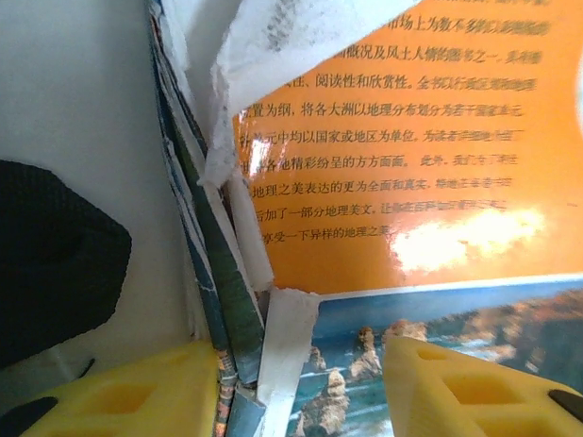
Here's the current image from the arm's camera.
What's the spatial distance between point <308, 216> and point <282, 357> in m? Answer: Estimated: 0.034 m.
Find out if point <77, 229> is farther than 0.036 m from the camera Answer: yes
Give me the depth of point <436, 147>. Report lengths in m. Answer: 0.089 m, roughly.
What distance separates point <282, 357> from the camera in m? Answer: I'd say 0.088 m.
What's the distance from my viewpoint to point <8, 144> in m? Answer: Depth: 0.067 m.
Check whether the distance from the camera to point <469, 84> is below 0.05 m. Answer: no
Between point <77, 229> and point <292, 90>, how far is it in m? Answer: It comes to 0.052 m.
